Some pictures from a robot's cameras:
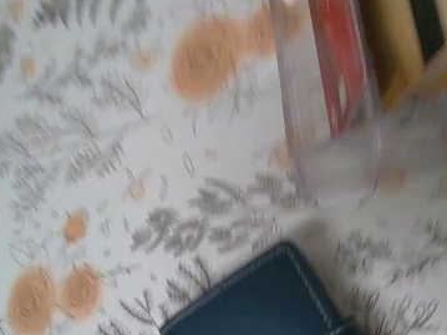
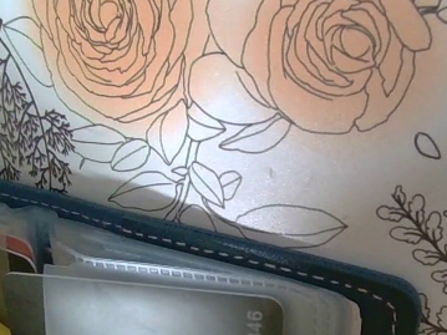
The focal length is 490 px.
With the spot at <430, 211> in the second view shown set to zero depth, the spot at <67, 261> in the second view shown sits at 2.7 centimeters.
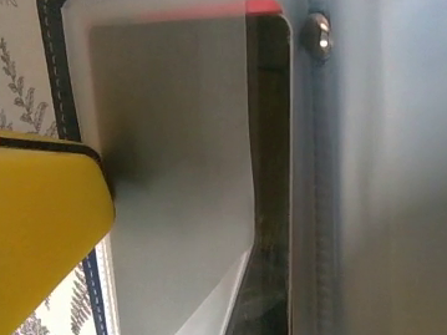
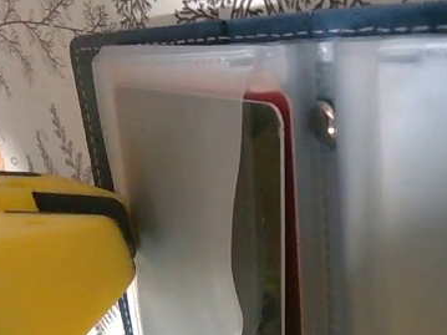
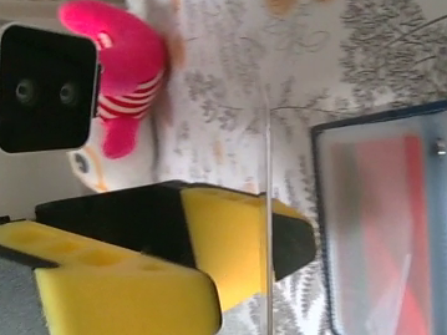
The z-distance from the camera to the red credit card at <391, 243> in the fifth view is 17.8 centimeters.
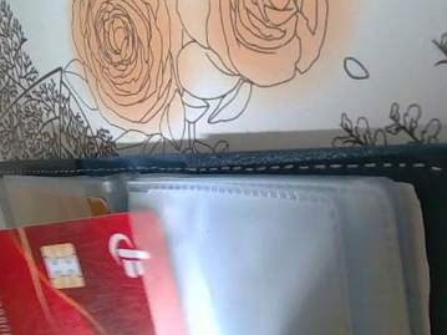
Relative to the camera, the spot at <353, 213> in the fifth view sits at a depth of 20.7 centimeters.
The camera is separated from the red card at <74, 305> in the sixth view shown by 11.6 centimeters.
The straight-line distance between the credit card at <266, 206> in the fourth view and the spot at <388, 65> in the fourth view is 3.5 centimeters.
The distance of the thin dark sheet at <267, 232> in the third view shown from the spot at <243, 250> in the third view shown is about 0.9 centimeters.
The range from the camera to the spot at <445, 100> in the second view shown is 6.6 centimeters.
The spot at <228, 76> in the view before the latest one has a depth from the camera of 33.0 centimeters.
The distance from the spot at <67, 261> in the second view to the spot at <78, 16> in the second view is 4.7 centimeters.
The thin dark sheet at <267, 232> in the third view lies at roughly 9.8 centimeters from the camera.
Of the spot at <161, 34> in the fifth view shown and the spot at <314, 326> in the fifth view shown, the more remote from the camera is the spot at <161, 34> in the fifth view shown.
